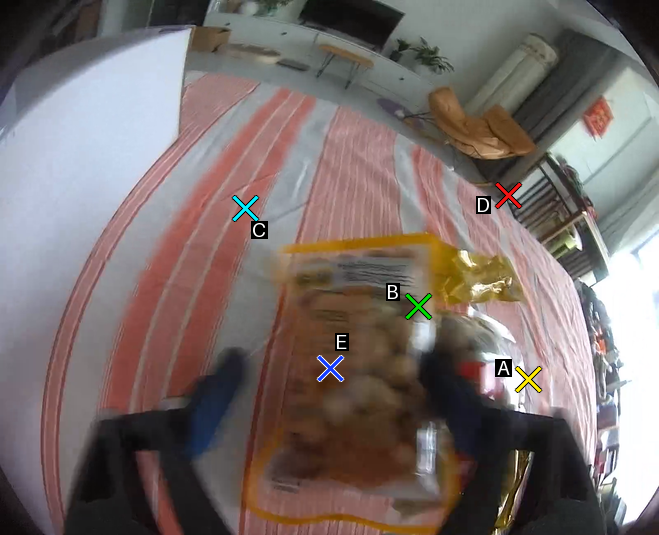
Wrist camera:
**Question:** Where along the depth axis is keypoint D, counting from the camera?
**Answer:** 73 inches.

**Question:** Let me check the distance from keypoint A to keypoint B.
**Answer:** 10 inches.

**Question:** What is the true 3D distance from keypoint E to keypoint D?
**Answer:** 100 inches.

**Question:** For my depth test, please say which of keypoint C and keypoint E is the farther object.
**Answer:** Keypoint C.

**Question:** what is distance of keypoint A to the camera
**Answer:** 9 inches.

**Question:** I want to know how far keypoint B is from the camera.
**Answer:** 4 inches.

